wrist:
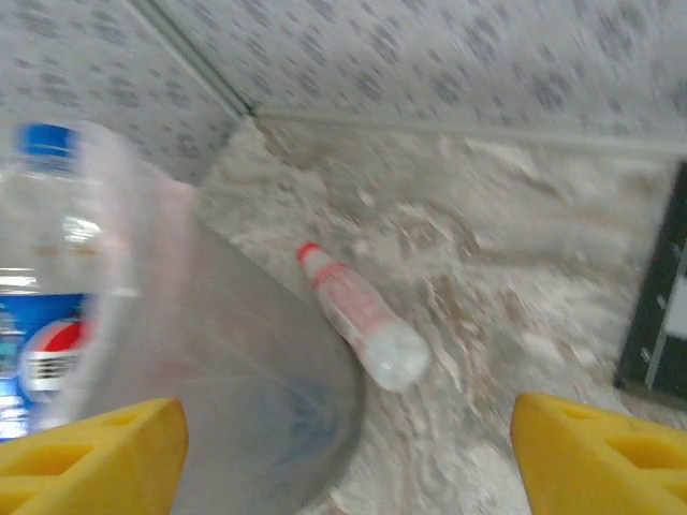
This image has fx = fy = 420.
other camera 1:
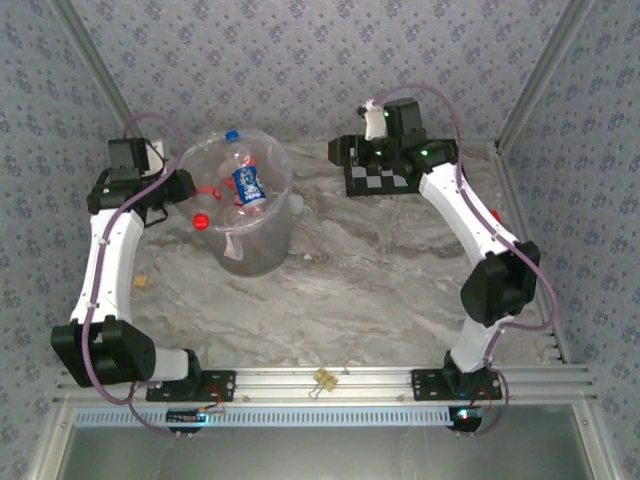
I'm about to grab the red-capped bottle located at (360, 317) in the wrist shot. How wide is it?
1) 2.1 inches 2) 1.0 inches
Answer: 1)
